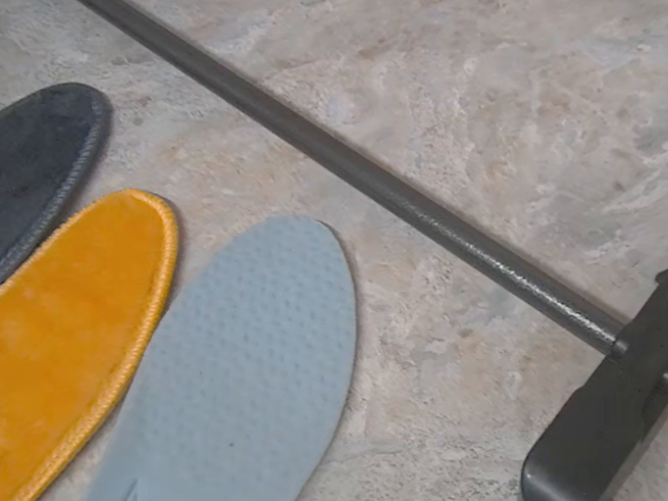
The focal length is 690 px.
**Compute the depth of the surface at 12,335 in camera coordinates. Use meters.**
0.313 m or so.

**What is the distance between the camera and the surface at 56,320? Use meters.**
0.312 m from the camera.

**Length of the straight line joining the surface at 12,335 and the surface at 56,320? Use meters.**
I get 0.018 m.

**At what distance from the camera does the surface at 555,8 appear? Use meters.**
Close to 0.357 m.

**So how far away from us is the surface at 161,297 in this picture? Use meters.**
Close to 0.310 m.

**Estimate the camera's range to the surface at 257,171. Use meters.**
Its depth is about 0.341 m.

